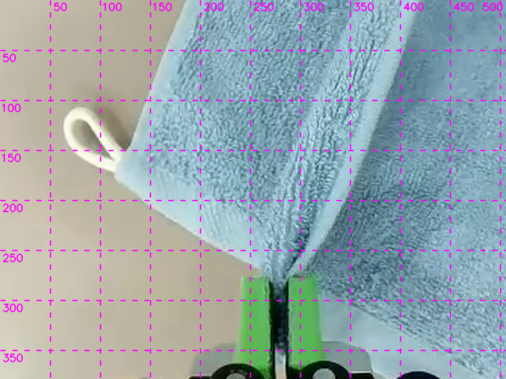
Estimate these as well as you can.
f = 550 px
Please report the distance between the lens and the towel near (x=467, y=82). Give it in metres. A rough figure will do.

0.17

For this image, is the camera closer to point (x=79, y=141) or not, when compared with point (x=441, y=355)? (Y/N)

N

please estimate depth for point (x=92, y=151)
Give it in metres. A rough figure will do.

0.23

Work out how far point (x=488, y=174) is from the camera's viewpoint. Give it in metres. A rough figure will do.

0.18

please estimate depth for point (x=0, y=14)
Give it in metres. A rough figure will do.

0.23

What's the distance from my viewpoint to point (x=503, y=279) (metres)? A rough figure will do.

0.19

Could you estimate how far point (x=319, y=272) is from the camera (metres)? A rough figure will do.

0.20

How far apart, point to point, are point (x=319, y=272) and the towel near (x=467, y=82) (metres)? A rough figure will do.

0.09

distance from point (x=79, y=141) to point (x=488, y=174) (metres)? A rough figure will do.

0.17

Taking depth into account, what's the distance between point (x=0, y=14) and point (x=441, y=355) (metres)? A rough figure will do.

0.24

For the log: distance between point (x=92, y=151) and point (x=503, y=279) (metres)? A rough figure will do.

0.17

